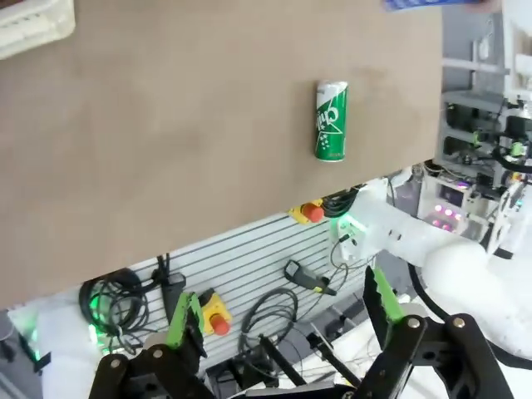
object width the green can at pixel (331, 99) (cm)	4.9
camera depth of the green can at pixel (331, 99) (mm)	455
